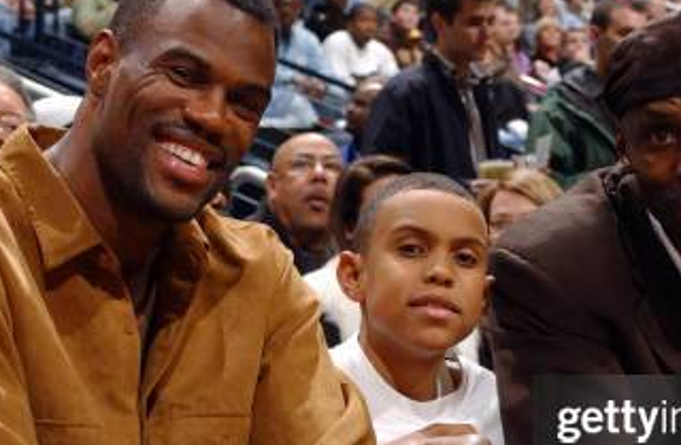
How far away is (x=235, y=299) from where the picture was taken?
2.23m

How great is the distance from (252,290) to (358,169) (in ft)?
8.08

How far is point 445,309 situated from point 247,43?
1061mm

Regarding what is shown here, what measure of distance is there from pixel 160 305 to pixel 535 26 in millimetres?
10966

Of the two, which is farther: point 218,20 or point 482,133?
point 482,133

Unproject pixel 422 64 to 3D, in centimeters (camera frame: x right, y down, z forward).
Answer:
(28, -53, 552)

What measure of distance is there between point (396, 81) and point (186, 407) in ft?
11.2

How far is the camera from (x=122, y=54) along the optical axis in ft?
7.20

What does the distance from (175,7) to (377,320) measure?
3.65 feet

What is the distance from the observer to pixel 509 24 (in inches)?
373

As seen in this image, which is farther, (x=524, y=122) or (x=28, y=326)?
(x=524, y=122)

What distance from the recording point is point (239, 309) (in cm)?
223

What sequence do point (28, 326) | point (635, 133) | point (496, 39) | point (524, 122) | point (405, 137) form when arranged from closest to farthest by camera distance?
point (28, 326), point (635, 133), point (405, 137), point (524, 122), point (496, 39)

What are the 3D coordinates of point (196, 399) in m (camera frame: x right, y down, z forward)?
(-0.19, 0.23, 2.16)

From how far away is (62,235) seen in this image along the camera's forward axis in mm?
2074

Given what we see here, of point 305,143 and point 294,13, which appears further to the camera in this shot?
point 294,13

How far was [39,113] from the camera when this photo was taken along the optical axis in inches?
175

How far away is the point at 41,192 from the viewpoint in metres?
2.11

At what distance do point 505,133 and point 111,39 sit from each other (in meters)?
4.81

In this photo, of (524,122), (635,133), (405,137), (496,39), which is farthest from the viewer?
(496,39)

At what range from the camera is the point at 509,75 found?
671 centimetres

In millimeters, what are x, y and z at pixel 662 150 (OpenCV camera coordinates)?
(520, -117, 2632)

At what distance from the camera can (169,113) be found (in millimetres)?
2142
